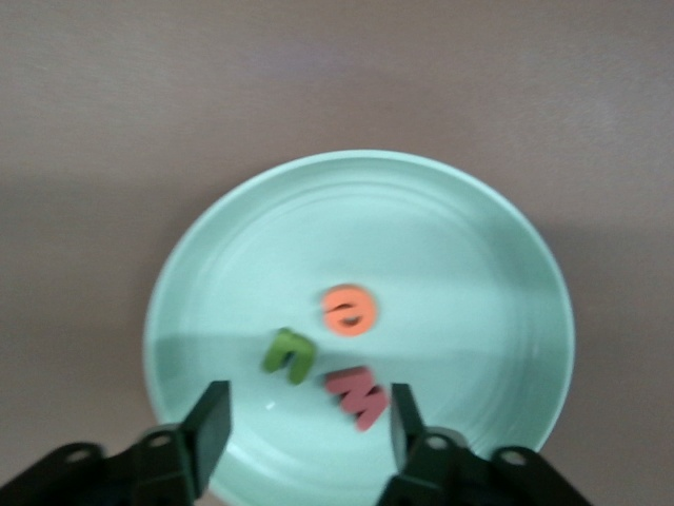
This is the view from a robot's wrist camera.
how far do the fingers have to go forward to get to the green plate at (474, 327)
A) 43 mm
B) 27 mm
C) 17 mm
A) 43 mm
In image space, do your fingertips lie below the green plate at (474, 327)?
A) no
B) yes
B) yes
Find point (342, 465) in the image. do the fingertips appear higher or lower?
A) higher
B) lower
A) higher
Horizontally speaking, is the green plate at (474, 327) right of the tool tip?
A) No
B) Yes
B) Yes
